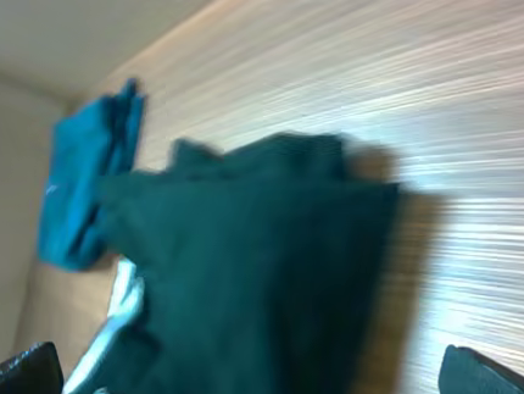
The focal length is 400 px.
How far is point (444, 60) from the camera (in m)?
0.217
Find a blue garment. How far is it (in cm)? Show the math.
Location: (96, 134)
Endpoints: (74, 269), (102, 97)
Apparent size = √((102 − 74)² + (269 − 97)²) = 174 px
Real size ≈ 22.5 cm
Distance = focal length × real size ÷ apparent size = 400 × 22.5 ÷ 174 = 51.7 cm
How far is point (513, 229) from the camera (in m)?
0.175
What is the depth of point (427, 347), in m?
0.193
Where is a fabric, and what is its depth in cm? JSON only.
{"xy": [247, 229], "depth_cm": 20.8}
